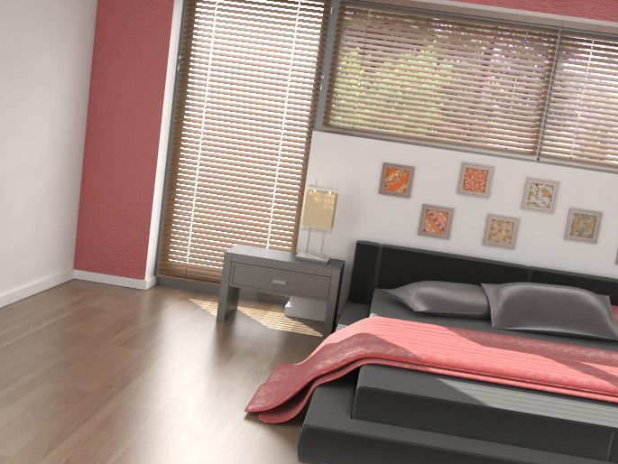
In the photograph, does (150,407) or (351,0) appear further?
(351,0)

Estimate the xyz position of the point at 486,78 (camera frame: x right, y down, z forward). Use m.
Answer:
(1.15, -0.99, 5.21)

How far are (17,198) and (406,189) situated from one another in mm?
2302

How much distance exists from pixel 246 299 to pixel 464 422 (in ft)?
9.50

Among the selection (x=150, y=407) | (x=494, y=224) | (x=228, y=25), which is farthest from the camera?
(x=228, y=25)

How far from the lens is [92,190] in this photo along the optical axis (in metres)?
5.38

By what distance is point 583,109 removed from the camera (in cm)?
515

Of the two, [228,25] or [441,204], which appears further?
[228,25]

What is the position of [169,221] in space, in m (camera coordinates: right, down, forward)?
(-0.96, -0.07, 5.53)

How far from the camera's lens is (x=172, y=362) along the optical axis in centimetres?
387

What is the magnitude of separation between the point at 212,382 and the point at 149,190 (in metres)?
2.04

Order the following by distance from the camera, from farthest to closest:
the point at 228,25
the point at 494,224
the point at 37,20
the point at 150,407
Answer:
1. the point at 228,25
2. the point at 494,224
3. the point at 37,20
4. the point at 150,407

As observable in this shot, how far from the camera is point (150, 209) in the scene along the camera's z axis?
5348 millimetres

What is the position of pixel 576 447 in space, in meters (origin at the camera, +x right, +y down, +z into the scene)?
(0.95, 0.76, 2.79)

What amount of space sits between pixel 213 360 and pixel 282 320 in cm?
111

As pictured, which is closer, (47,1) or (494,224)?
(47,1)

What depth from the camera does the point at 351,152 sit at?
199 inches

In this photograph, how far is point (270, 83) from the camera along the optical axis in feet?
17.5

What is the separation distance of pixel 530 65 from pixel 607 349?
2048 mm

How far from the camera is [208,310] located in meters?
5.04

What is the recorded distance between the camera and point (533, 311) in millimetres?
4219

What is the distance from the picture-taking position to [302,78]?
5.31 metres

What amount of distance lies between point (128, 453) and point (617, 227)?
3.43 meters
